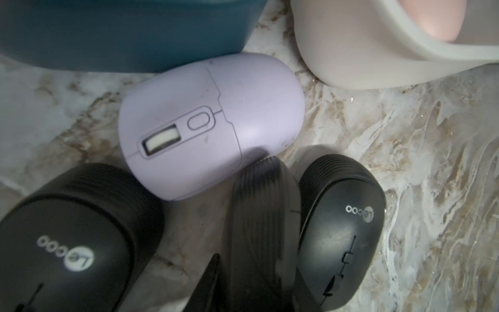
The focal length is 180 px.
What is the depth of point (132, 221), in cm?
7.8
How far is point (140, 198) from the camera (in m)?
0.085
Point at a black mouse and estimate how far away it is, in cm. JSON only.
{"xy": [343, 204], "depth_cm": 10.3}
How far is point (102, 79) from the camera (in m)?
0.099
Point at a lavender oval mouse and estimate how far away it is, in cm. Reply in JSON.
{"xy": [217, 114], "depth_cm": 7.7}
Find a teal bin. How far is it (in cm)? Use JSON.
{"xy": [125, 36], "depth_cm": 6.3}
